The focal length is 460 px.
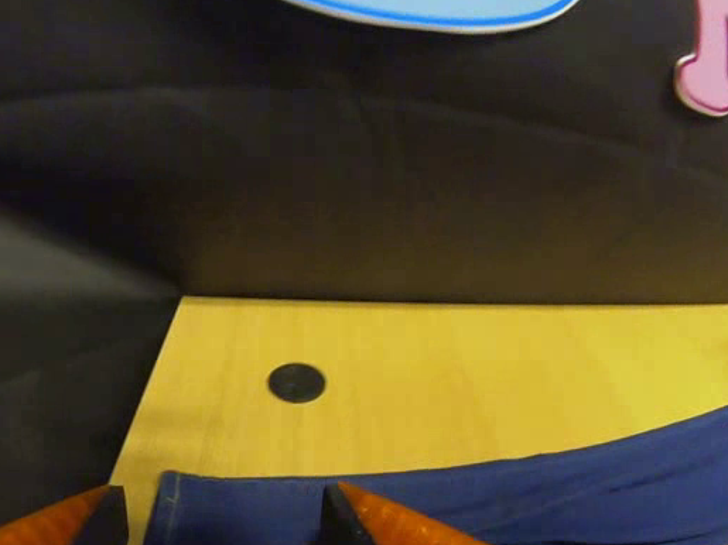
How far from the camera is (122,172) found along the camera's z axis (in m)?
0.318

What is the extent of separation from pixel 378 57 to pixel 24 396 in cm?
49.9

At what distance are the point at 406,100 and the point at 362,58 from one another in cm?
4.8

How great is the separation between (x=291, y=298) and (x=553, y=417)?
308 mm

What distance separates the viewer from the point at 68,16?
0.690 ft

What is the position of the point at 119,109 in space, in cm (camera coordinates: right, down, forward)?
(-16.8, -14.0, 27.5)

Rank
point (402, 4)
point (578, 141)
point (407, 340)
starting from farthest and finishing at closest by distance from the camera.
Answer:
point (407, 340) → point (578, 141) → point (402, 4)

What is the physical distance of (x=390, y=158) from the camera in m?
0.346

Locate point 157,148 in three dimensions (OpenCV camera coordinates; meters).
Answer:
(-0.152, -0.111, 0.308)

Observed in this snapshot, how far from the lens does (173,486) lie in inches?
11.19

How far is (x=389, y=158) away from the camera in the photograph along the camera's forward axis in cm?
34.6

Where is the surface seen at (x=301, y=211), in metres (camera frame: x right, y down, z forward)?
(-0.052, -0.060, 0.380)

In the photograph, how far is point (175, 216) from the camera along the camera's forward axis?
36.6 cm

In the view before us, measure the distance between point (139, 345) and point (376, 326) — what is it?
0.867ft

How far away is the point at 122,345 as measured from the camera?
44.4 cm

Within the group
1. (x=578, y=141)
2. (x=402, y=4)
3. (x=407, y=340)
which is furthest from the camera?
(x=407, y=340)

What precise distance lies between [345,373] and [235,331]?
0.129 metres

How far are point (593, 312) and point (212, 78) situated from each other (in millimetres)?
524

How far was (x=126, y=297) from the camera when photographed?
0.431m

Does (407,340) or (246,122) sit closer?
(246,122)

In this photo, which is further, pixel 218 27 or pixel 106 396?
pixel 106 396

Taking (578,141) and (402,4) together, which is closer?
(402,4)

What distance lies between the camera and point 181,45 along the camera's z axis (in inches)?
9.81
